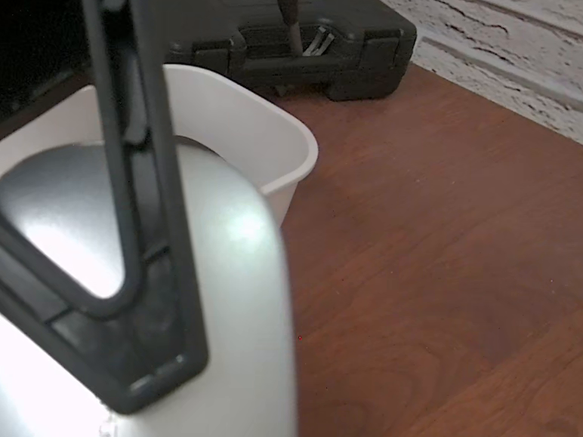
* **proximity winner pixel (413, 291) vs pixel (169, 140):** pixel (169, 140)
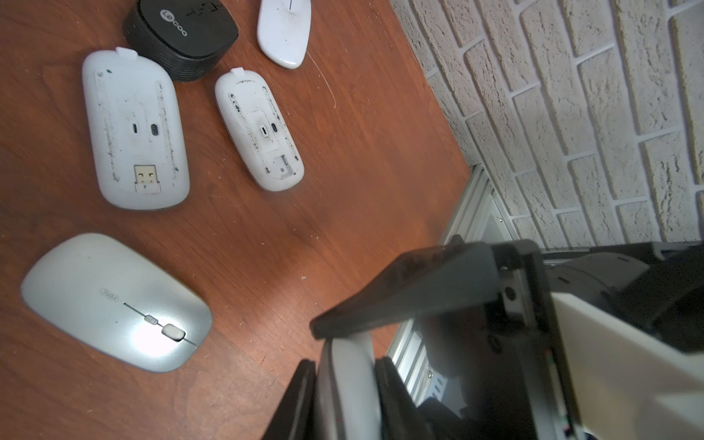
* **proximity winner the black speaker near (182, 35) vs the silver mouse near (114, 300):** the silver mouse
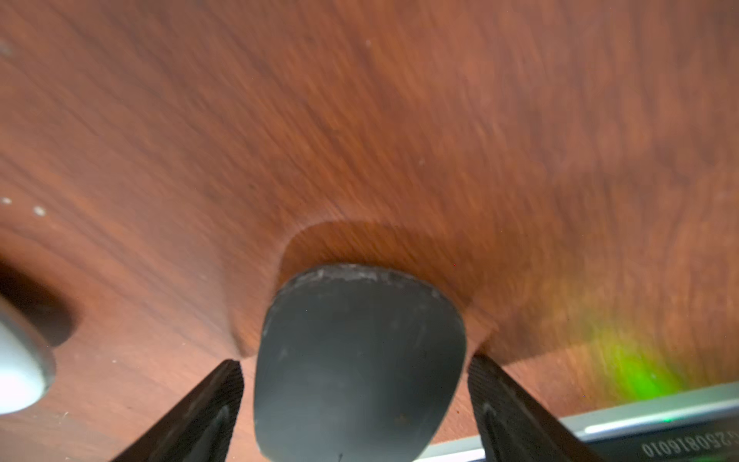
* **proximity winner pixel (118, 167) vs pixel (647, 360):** pixel (118, 167)
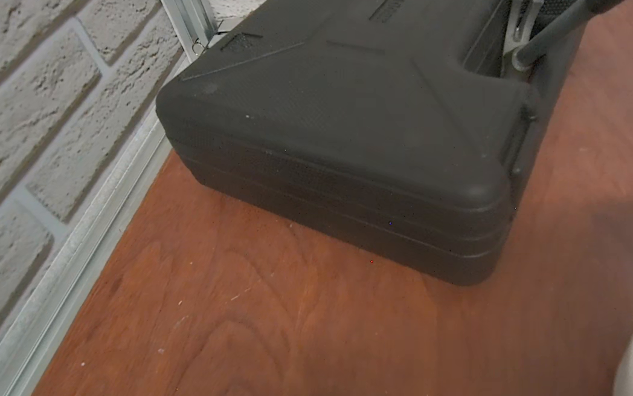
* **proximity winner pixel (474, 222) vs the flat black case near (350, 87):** pixel (474, 222)
